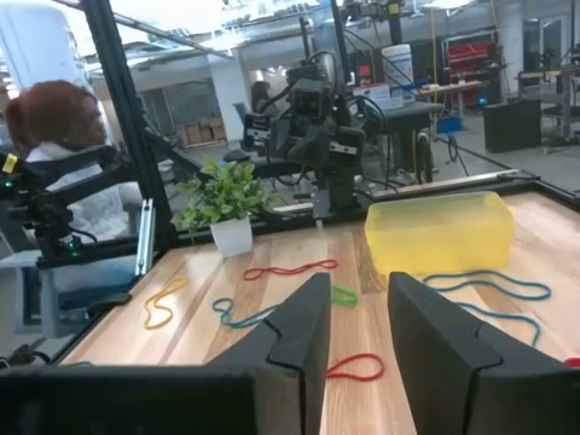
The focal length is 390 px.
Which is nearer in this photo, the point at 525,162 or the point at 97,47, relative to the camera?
the point at 97,47

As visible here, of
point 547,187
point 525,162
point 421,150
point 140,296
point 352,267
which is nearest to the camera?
point 352,267

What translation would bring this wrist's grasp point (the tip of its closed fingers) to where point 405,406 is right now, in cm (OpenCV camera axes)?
(7.3, 13.3, 19.9)

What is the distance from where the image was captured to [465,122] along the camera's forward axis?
14.005ft

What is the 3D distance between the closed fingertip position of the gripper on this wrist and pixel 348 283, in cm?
42.4

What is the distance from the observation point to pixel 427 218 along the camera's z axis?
0.588 m

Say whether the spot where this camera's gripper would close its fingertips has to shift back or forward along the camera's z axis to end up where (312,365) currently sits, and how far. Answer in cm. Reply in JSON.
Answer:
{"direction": "back", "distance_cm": 4.0}

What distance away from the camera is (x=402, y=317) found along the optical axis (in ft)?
0.295

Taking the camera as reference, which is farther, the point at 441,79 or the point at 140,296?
the point at 441,79

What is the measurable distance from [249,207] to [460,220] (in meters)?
0.333

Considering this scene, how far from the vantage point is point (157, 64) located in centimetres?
418.5

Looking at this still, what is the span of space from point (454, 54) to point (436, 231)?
4.224 m

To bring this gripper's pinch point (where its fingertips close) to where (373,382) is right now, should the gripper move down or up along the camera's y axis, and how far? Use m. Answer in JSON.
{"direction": "down", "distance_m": 0.126}

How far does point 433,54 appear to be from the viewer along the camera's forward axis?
13.160 ft

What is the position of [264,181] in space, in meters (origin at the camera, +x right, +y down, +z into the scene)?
(-0.044, -0.062, 0.698)

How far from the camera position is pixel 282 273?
594mm

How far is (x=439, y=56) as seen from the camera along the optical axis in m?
4.011

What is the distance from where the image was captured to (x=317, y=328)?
0.074 m

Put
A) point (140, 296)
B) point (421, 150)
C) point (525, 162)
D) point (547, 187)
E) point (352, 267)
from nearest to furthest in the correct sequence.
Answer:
point (352, 267) < point (140, 296) < point (547, 187) < point (421, 150) < point (525, 162)

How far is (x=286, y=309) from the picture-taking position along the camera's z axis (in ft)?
0.265

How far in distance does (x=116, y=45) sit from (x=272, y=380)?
791 millimetres

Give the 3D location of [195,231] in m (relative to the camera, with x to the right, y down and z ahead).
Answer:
(-0.169, 0.025, 0.725)

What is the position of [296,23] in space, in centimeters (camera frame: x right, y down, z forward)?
(7.4, -199.1, 404.6)

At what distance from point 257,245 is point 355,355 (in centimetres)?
38.0

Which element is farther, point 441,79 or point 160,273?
point 441,79

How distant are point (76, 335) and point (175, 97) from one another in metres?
4.103

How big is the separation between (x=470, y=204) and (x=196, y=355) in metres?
0.428
